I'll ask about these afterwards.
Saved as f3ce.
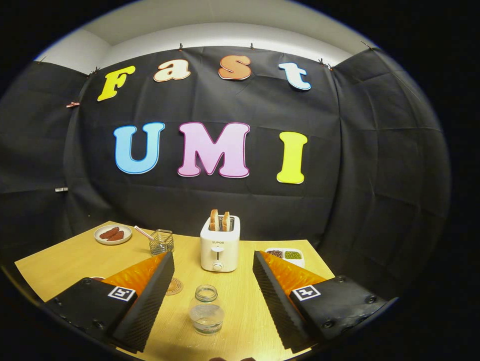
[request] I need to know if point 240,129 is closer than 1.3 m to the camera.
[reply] yes
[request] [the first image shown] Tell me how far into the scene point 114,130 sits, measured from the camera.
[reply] Roughly 0.704 m.
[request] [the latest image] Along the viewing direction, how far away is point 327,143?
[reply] Somewhere near 0.797 m.
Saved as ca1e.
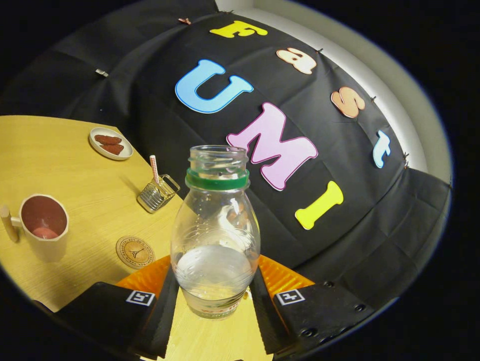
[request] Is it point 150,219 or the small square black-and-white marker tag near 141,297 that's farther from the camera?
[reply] Point 150,219, by depth.
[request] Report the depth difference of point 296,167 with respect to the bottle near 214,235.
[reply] The gap is 0.613 m.
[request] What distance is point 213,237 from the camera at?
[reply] 0.086 m from the camera.
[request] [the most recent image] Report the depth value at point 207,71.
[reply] Approximately 0.605 m.
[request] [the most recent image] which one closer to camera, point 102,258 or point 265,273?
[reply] Point 265,273 is closer to the camera.
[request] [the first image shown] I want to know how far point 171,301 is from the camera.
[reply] Roughly 0.272 m.
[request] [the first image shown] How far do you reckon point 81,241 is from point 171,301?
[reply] It comes to 0.578 m.
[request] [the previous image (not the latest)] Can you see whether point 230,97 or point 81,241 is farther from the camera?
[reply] That's point 230,97.
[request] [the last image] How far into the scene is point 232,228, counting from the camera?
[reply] Point 232,228 sits about 0.088 m away.
